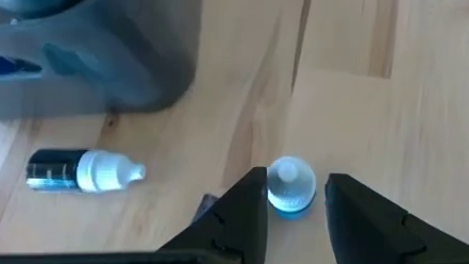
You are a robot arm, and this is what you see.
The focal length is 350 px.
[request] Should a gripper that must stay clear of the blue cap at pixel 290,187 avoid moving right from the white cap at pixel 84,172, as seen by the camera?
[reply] yes
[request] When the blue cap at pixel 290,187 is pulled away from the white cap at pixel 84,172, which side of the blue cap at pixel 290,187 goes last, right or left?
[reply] left
